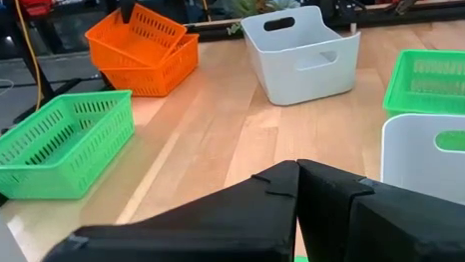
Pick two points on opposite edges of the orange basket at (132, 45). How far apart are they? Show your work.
Physical size ≈ 16.2 cm
Edge pixels: (87, 38), (185, 33)
Size in the image = sqrt((185 - 87)^2 + (38 - 33)^2) = 98 px
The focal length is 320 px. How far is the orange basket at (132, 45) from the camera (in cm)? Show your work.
Depth = focal length * physical size / size in the image = 320 * 16.2 / 98 = 52.9 cm
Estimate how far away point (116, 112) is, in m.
0.399
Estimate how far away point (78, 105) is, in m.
0.446
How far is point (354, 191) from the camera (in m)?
0.064
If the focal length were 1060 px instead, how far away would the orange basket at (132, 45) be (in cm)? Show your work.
Depth = focal length * physical size / size in the image = 1060 * 16.2 / 98 = 175.2 cm
